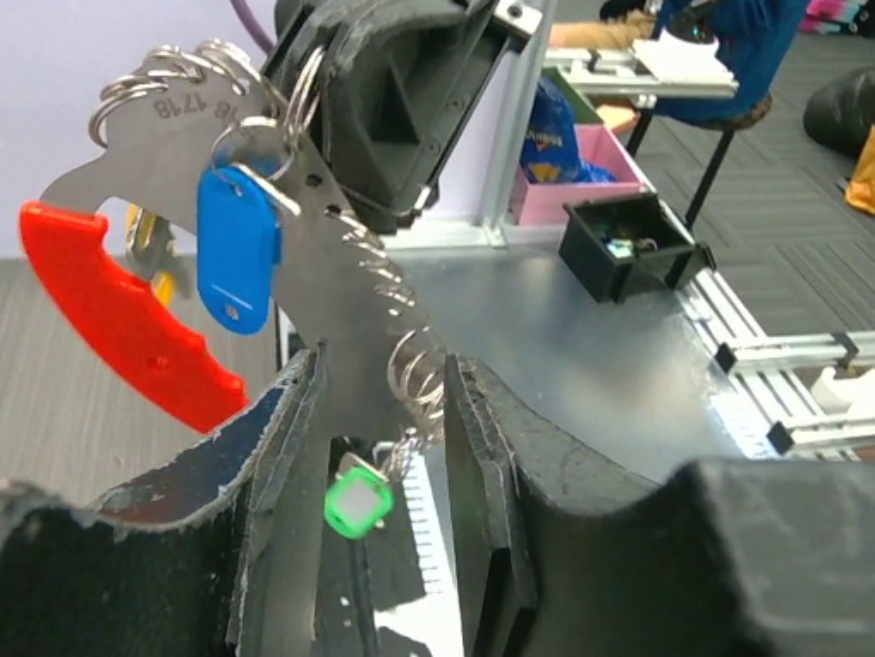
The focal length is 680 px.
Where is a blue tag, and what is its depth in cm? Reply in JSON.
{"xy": [238, 221], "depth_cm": 15.0}
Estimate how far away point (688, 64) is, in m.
1.313
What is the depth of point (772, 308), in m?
2.171
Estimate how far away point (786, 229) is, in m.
2.542
